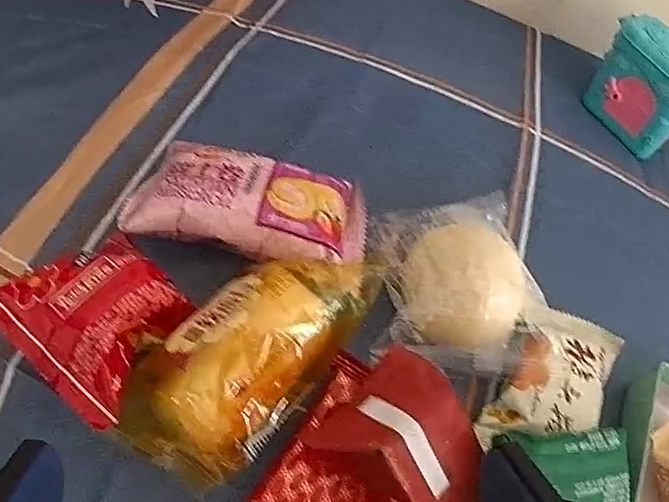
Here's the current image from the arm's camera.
Would it be wrong to say the green packet seen at [586, 467] is in the right half of the picture? Answer: No
Which way would a fan aimed from the pink packet seen at [262, 207] at the round bun seen at [463, 280] push the air, left or right as seen by the camera? Answer: Right
If I flick the green packet seen at [586, 467] sideways toward whichever left-or-right border of the image is farthest, does it go left or right? Answer: Left
To move the round bun seen at [463, 280] off the picture by the shortest route, should it be slid right or left? Answer: Right
